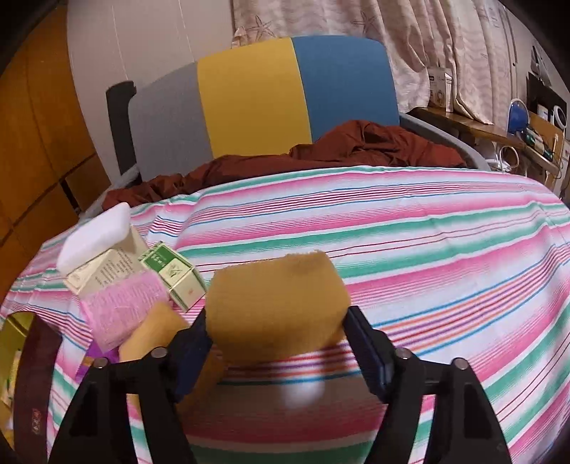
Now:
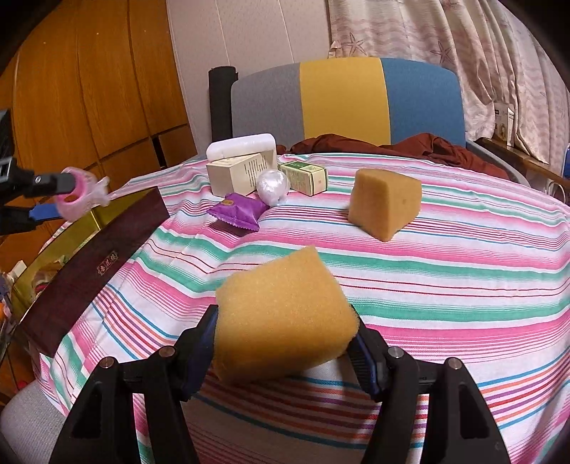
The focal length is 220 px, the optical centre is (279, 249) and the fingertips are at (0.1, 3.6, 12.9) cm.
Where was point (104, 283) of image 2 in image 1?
out of view
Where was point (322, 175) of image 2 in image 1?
[192, 281]
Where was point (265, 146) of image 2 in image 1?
[114, 238]
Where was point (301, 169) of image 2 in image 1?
[161, 274]
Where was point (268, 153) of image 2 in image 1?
[123, 243]
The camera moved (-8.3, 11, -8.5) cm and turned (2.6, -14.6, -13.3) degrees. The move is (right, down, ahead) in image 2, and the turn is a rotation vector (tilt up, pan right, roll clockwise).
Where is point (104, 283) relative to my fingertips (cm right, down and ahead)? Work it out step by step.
In image 1: out of view, so can't triangulate
Estimated depth: about 19.0 cm
Right of the camera: about -20.0 cm
Down from the camera: about 3.9 cm
Offset = (right, down, depth) - fingertips = (-20.0, 3.9, 19.0) - (0.1, 3.6, 12.9) = (-20.1, 0.3, 6.1) cm
Between the fingers? no
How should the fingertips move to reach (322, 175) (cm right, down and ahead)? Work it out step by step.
In image 1: (192, 281)
Lens distortion: small
Corrected for the turn = (192, 281) rotated by (-2.6, 14.6, 13.3) degrees = (246, 275)
Shift in y = 275 - 175 = 100 px
Pixels from centre = 275 - 249 = 26 px
Depth = (focal length * move down - pixels from centre * move ahead) / shift = (220 * 11 - 26 * (-8.5)) / 100 = (2420 - (-221)) / 100 = 2641 / 100 = 26.4 cm
Right of the camera: about 5.5 cm
Down from the camera: about -9.3 cm
Offset = (right, down, depth) - fingertips = (5.5, -9.3, 26.4) - (0.1, 3.6, 12.9) = (5.4, -12.9, 13.5) cm
Between the fingers? no
